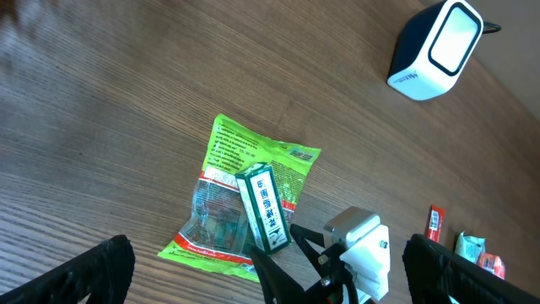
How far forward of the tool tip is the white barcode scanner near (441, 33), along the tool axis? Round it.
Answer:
34 cm
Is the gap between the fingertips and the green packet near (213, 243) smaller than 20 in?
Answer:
Yep
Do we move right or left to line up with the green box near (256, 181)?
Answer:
Left
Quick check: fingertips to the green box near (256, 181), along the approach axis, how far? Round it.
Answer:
17 cm
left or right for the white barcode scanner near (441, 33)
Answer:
Right
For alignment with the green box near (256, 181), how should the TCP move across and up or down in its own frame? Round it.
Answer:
Left 1 cm, down 8 cm
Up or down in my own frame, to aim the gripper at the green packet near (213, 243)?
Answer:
Down
